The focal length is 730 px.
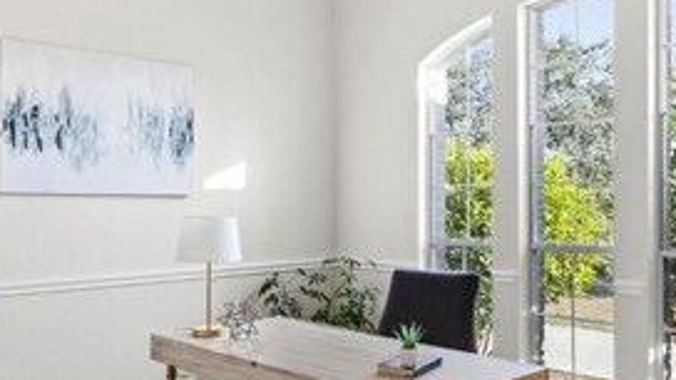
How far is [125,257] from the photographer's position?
429 centimetres

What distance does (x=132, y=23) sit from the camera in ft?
14.2

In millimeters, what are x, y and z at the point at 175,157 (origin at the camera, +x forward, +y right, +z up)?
(4432, -909, 180)

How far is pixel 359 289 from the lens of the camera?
4949 mm

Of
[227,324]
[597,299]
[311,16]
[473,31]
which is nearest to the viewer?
[227,324]

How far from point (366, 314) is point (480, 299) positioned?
0.87 metres

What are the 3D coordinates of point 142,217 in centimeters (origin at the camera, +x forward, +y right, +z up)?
(434, -107, -16)

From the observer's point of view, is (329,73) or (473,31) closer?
(473,31)

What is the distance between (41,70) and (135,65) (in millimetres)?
492

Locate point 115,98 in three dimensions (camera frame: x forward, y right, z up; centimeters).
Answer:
(422, -117, 49)

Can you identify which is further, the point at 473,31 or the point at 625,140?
the point at 473,31

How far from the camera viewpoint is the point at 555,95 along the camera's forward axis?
3957 millimetres

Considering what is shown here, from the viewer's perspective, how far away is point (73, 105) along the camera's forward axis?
13.4 ft

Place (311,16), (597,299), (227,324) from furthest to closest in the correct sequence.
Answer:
1. (311,16)
2. (597,299)
3. (227,324)

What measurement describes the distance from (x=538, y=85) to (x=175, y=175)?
2147 millimetres

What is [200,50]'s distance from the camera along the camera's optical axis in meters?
4.60

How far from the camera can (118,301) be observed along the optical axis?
427cm

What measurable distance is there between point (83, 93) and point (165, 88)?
46cm

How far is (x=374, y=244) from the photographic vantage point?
16.1ft

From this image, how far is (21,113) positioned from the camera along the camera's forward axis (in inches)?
155

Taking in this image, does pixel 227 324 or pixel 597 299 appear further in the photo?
pixel 597 299

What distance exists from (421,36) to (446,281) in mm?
2019

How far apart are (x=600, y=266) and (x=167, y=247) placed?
2.45m
